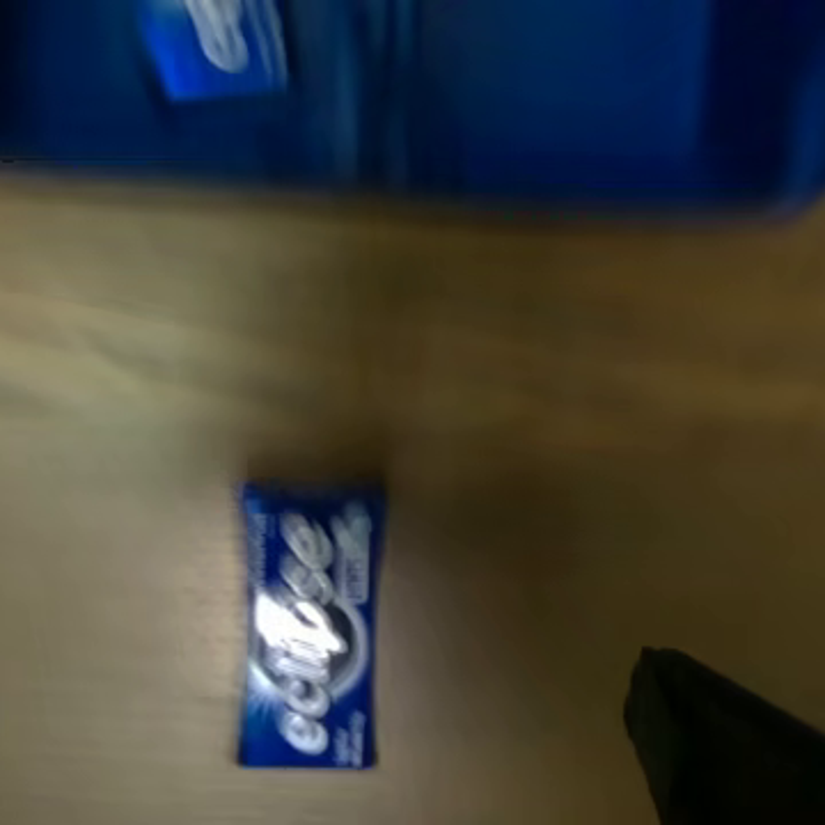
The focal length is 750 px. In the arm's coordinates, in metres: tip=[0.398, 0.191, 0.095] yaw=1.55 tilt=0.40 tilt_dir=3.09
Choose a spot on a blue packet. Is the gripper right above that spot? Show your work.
Blue packet: pixel (312, 528)
Spot straight below the gripper: (316, 517)
Error right in the image ≈ 0.000 m
Error up in the image ≈ -0.003 m
Image right, in the arm's axes = (cos(yaw), sin(yaw)) = (cos(1.55), sin(1.55)) = (0.021, 1.000)
Image up, in the arm's axes = (-sin(yaw), cos(yaw)) = (-1.000, 0.021)
Move = error right × image right + error up × image up = 0.000 × (0.021, 1.000) + (-0.003) × (-1.000, 0.021) = (0.003, 0.000) m
Goal = tip + move = (0.398, 0.191) + (0.003, 0.000) = (0.401, 0.191) m
Length of the move = √(0.003² + 0.000²) = 0.003 m
Lined up (within 0.02 m)? 0.003 < 0.02, so yes
